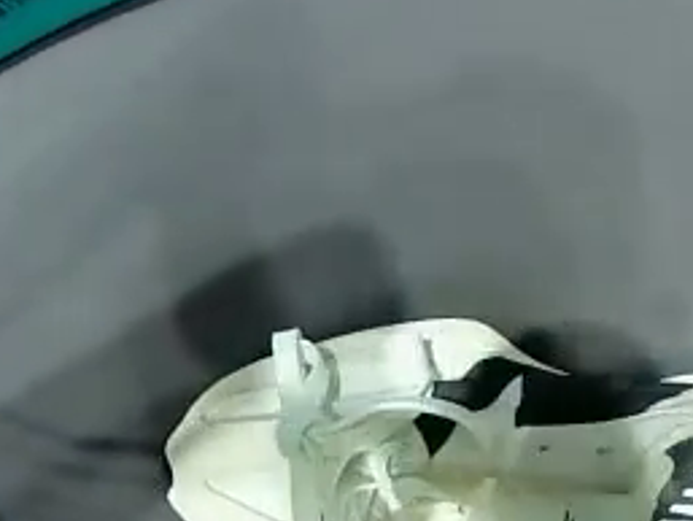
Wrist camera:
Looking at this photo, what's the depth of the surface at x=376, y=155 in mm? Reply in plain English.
Around 259 mm.
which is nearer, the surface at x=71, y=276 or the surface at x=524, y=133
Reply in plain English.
the surface at x=524, y=133
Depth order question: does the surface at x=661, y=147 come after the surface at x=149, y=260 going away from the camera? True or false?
false
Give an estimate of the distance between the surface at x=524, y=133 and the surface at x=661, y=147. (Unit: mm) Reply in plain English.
Close to 59 mm.
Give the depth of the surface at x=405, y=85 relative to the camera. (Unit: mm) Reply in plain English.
About 260 mm from the camera.
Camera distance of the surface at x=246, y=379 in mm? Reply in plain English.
Somewhere near 216 mm.
